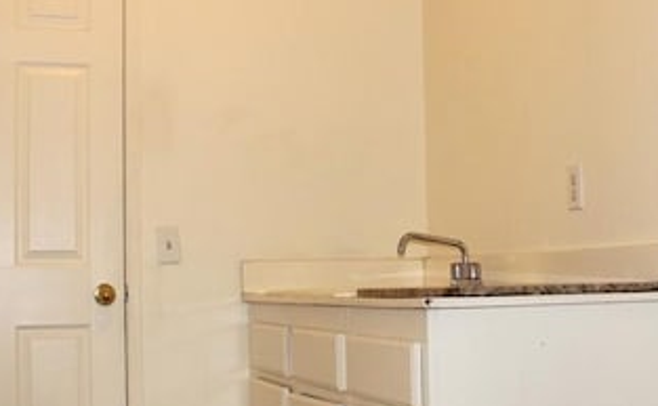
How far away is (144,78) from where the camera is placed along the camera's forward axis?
351 centimetres

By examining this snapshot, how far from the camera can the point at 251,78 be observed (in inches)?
142

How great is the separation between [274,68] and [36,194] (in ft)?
2.62

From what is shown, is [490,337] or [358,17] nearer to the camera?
[490,337]

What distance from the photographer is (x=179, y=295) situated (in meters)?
3.48

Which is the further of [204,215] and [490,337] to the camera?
[204,215]

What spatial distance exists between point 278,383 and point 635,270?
1103 millimetres

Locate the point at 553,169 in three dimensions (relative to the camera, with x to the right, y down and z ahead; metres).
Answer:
(0.56, -0.08, 2.91)

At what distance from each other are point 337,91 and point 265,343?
844mm

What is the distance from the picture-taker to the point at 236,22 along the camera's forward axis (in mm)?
3608

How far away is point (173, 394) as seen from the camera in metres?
3.46

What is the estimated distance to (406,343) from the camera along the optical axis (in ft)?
7.58

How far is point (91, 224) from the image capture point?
3.45 meters

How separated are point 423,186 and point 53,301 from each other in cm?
118

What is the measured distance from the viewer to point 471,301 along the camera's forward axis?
2249 millimetres

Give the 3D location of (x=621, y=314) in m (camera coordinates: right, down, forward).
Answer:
(0.59, 0.23, 2.38)

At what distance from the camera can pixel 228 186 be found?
11.7 ft

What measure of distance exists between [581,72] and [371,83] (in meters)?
1.04

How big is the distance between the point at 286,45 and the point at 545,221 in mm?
1097

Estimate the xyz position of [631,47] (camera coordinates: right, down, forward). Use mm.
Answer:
(665, -342, 2582)

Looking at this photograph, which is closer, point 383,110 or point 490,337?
point 490,337
